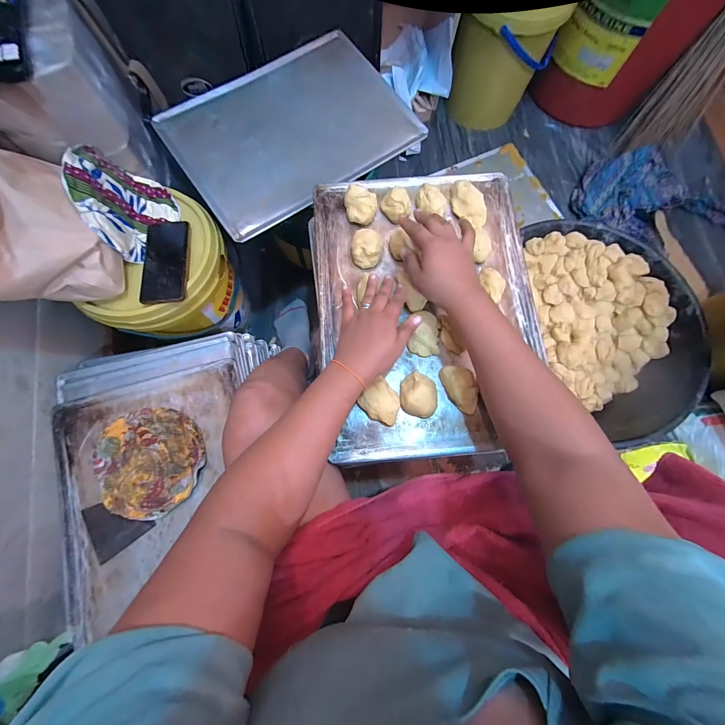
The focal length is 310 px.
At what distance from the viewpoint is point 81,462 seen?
55.2 cm

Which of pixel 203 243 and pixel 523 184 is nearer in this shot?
pixel 203 243

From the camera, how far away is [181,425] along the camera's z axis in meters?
0.571

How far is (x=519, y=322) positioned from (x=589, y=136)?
1068 millimetres

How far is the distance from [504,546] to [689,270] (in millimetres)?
1082

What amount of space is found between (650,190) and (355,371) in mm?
1266

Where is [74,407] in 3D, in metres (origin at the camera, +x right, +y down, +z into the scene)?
(-0.532, 0.083, 0.570)

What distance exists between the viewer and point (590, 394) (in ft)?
2.633

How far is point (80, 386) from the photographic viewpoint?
1.924 feet

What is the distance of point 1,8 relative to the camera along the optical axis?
42.0cm

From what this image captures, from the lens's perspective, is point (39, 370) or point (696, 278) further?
point (696, 278)

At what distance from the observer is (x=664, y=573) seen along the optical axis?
191 mm

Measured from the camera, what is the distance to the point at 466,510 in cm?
57.7

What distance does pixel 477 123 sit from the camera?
3.342 ft

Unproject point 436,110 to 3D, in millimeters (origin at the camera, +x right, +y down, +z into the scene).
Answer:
(250, -845, 1033)

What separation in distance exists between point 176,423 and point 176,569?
0.375 m

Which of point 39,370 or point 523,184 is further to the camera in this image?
point 523,184

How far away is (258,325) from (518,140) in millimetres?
1074

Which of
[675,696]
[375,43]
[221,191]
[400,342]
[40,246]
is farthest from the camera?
[375,43]

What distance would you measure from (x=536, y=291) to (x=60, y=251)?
3.254 feet

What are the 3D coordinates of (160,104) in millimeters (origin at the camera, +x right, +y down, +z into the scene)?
(-405, -517, 617)

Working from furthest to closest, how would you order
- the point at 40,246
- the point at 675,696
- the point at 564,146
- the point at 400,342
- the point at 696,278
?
1. the point at 564,146
2. the point at 696,278
3. the point at 40,246
4. the point at 400,342
5. the point at 675,696

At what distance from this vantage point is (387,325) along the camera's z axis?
1.257 feet
